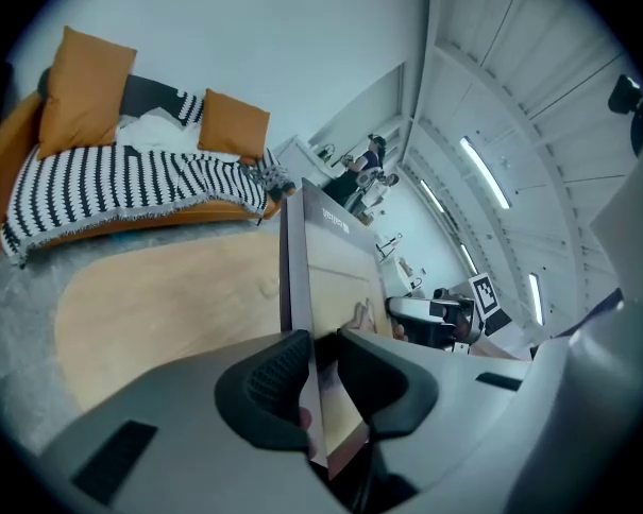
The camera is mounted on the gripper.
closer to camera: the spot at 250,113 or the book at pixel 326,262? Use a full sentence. Of the spot at 250,113 and the book at pixel 326,262, the camera is closer to the book at pixel 326,262.
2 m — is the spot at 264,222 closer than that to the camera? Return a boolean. true
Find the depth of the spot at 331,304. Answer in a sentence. The distance from the camera to the spot at 331,304 comes out to 0.117 m.
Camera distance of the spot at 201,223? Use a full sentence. In this image, the depth of the spot at 201,223 is roughly 0.989 m.
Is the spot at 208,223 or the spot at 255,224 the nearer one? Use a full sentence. The nearer to the camera, of the spot at 208,223 and the spot at 255,224, is the spot at 208,223.
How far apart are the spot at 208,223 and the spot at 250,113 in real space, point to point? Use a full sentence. The 3D distance between the spot at 208,223 and the spot at 250,113 comes to 0.885 m.
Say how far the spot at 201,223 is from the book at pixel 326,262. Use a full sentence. Measured in 3D, the distance from the spot at 201,223 to the book at pixel 326,262 is 1.245 m.
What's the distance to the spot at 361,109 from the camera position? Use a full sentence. From where the picture was taken, the spot at 361,109 is about 1.924 m away.
